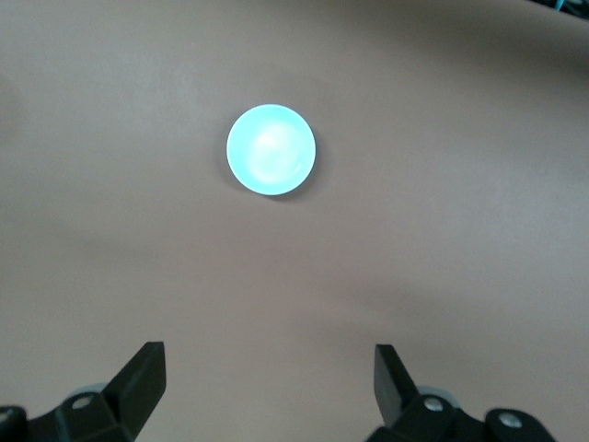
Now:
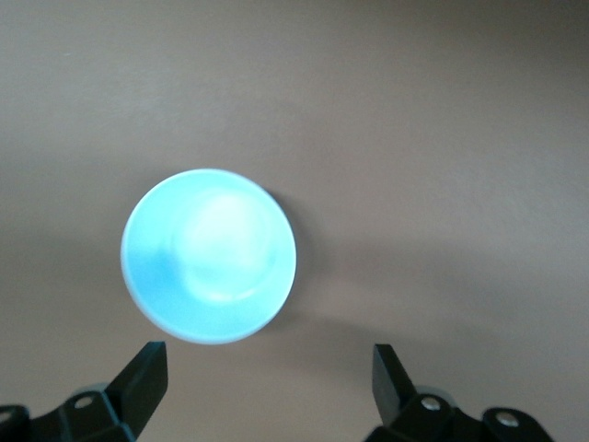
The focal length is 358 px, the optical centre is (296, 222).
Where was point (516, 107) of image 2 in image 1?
[431, 87]
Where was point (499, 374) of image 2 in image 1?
[418, 233]
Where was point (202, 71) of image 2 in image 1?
[267, 57]
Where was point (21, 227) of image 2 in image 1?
[158, 137]
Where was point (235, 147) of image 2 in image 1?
[281, 99]
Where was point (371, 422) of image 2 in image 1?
[347, 258]
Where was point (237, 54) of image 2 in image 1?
[286, 49]
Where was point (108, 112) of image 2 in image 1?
[213, 76]
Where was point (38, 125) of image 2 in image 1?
[174, 80]
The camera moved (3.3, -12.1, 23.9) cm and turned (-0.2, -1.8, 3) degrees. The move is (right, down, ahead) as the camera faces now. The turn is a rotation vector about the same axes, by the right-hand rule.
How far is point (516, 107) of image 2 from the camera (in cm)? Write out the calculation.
Match in image 1: (431, 87)
Lens distortion: small
With the camera's turn undone = (431, 87) rotated by (0.2, 1.8, -3) degrees = (437, 77)
Disparity in x = 437 − 516 = -79 px
Pixels from centre = 437 − 296 = 141 px
Depth = (focal length × move right − pixels from centre × move ahead) / disparity = (358 × 3.3 − 141 × 23.9) / (-79) = (1181.4 − 3369.9) / (-79) = -2188.5 / (-79) = 27.7 cm
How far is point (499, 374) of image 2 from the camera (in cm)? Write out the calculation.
Match in image 1: (418, 233)
Lens distortion: small
With the camera's turn undone = (418, 233) rotated by (0.2, 1.8, -3) degrees = (431, 225)
Disparity in y = 225 − 374 = -149 px
Pixels from centre = 225 − 222 = 3 px
Depth = (focal length × move down − pixels from centre × move ahead) / disparity = (358 × (-12.1) − 3 × 23.9) / (-149) = (-4331.8 − 71.7) / (-149) = -4403.5 / (-149) = 29.6 cm
